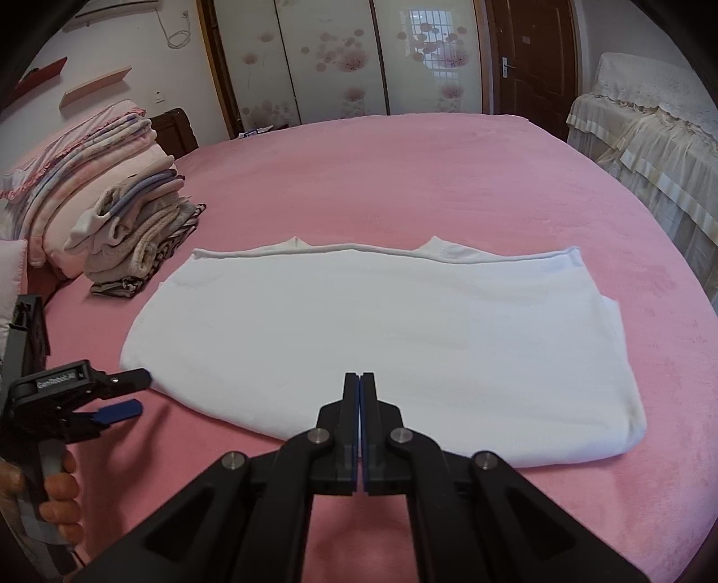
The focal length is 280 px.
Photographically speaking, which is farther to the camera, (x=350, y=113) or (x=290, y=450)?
(x=350, y=113)

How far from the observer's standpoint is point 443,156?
520mm

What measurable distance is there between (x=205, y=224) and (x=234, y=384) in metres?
0.42

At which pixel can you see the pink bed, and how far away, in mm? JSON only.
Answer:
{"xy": [404, 170], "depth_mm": 474}

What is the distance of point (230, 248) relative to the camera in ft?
1.24

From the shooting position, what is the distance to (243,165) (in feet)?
2.54

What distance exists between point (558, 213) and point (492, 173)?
168 mm

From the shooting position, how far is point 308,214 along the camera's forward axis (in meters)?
0.40

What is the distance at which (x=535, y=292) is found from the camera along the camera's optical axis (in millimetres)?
215

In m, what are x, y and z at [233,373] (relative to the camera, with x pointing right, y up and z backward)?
(-0.104, -0.053, -0.206)

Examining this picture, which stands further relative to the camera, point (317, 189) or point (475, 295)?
point (317, 189)

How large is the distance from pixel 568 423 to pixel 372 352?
6.21 inches

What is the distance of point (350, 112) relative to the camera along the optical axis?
5.449 feet

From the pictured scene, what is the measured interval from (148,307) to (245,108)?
2.33 m

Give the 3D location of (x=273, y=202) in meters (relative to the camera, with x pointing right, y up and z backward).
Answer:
(-0.159, 0.197, -0.463)

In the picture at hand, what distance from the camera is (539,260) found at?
0.788ft

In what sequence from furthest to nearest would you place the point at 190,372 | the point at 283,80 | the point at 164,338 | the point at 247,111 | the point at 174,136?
the point at 247,111 > the point at 283,80 > the point at 174,136 > the point at 164,338 > the point at 190,372

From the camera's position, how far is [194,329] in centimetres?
24.8
